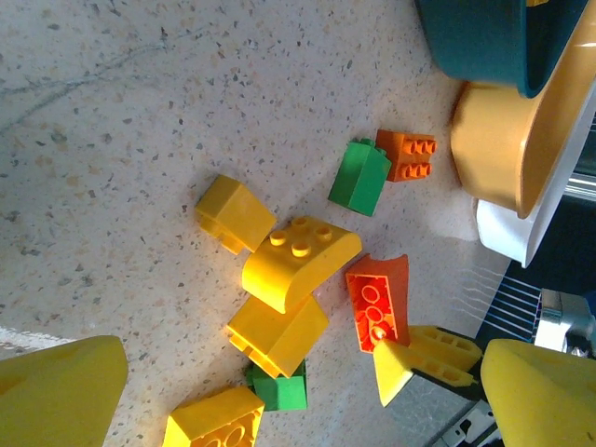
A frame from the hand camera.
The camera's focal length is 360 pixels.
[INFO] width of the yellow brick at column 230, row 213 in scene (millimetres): 33
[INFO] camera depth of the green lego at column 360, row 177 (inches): 8
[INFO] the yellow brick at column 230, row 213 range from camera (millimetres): 150
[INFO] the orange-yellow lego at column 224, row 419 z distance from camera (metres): 0.18
